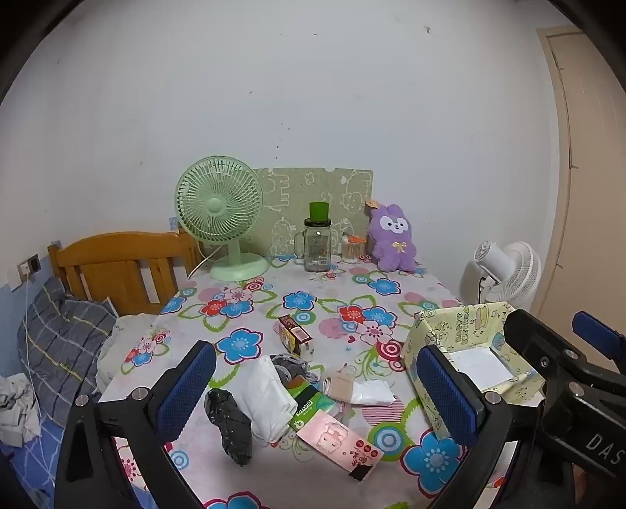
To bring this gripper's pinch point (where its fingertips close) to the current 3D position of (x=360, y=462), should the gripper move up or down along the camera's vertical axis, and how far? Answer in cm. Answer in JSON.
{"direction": "down", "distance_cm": 16.0}

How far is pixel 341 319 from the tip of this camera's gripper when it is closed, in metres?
0.33

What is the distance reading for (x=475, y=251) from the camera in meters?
0.74

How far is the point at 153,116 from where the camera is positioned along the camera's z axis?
21.29 inches

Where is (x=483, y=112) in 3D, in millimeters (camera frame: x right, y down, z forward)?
(641, -614, 592)

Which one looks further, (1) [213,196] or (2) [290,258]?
(2) [290,258]

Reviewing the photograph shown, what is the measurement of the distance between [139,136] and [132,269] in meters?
0.49

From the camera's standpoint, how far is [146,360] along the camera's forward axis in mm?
321

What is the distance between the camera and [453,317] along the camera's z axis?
30.5 cm

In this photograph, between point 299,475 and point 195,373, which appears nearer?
point 195,373

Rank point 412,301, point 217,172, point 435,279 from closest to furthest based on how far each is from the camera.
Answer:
point 217,172 → point 412,301 → point 435,279

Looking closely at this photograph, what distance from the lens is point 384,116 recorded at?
61.8 centimetres

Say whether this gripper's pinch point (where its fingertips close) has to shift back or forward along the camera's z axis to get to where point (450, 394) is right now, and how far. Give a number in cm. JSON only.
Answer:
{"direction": "back", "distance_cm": 6.2}

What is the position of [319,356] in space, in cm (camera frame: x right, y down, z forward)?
(0.6, 13.0, 36.4)

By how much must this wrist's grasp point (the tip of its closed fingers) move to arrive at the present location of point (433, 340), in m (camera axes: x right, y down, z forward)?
(0.139, 0.044, 0.122)

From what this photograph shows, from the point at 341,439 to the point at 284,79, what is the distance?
0.84 m

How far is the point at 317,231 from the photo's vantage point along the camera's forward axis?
0.62m

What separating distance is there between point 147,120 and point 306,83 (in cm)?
54.6

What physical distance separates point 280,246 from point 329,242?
0.654ft

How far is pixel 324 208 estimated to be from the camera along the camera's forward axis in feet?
2.00

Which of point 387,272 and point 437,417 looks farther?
point 387,272

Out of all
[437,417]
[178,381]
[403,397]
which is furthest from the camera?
[403,397]

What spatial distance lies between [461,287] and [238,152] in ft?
3.23

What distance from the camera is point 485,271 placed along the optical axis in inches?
27.71

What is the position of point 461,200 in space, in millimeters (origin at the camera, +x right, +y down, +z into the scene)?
(536, -269, 740)

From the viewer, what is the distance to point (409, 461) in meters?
0.19

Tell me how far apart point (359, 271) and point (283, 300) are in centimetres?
25.0
